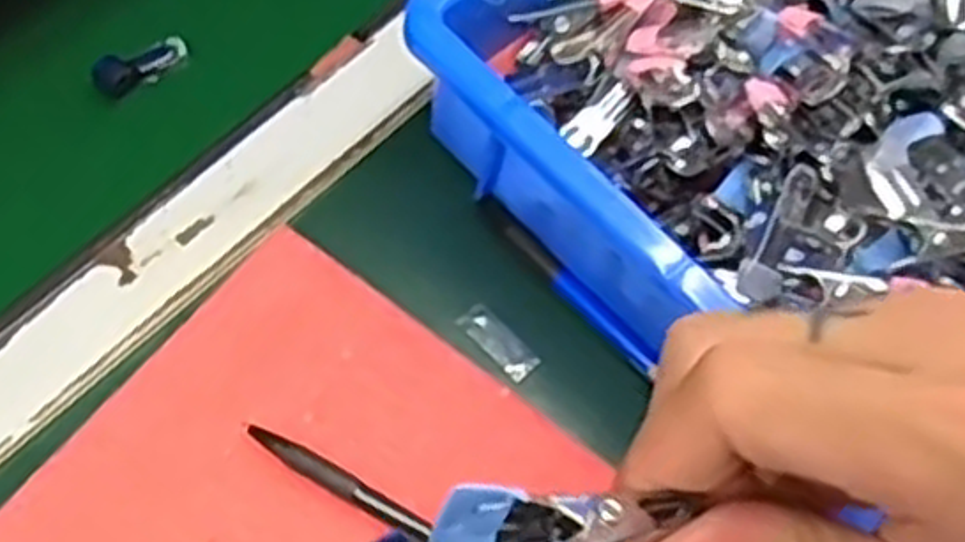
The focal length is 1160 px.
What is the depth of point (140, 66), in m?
0.501
